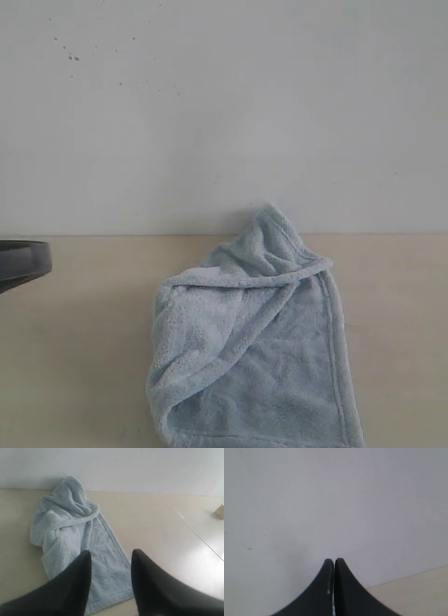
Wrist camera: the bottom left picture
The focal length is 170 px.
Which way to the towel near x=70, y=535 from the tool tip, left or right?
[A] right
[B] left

[B]

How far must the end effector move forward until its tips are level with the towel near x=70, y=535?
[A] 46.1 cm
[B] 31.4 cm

[B]

